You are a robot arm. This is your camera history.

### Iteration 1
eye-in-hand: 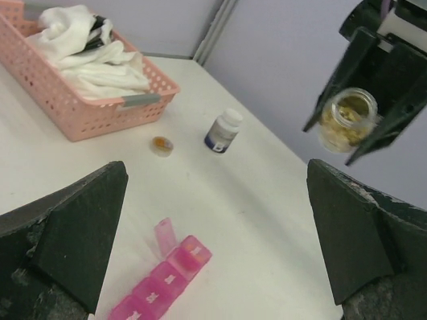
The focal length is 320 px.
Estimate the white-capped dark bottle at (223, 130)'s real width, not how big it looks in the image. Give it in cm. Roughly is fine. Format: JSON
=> {"answer_cm": 5}

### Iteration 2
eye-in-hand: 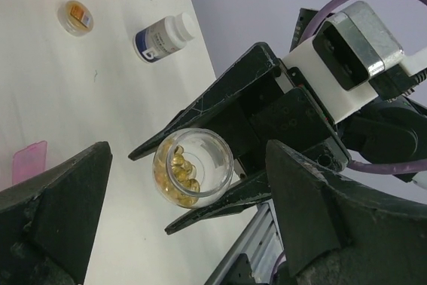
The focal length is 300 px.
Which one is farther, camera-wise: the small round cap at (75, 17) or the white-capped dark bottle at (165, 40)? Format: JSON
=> {"answer": "white-capped dark bottle"}
